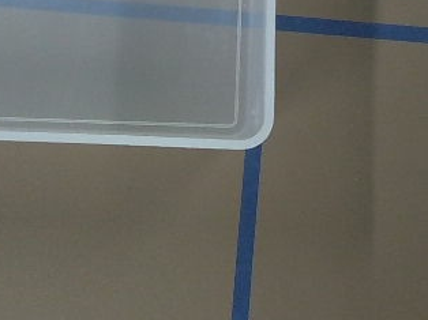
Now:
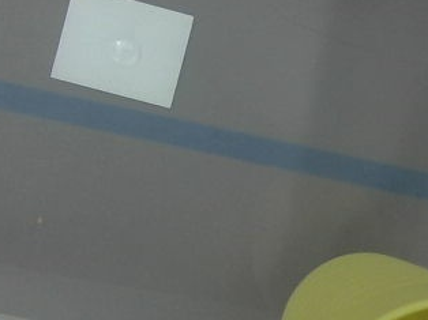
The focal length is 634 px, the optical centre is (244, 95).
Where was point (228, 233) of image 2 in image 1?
[84, 57]
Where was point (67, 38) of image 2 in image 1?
out of view
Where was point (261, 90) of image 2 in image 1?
out of view
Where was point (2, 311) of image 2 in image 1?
out of view
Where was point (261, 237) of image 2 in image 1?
[104, 57]
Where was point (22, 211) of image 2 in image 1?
out of view
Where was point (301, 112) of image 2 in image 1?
out of view
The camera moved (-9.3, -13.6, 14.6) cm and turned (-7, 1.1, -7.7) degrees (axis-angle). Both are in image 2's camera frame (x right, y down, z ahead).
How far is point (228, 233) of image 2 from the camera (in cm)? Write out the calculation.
Match in image 1: (84, 57)
Lens distortion: small
Corrected for the turn = (84, 57) rotated by (7, -1.1, 7.7) degrees = (80, -44)
Disparity in y = -44 - 233 = -277 px
Pixels from centre = -44 - 95 = -139 px
Depth = (focal length * move down - pixels from centre * move ahead) / disparity = (634 * (-13.6) - (-139) * 14.6) / (-277) = (-8622.4 - (-2029.4)) / (-277) = -6593 / (-277) = 23.8 cm
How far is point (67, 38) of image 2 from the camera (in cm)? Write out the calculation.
Match in image 1: out of view, so can't triangulate
Depth by eye: about 23.1 cm
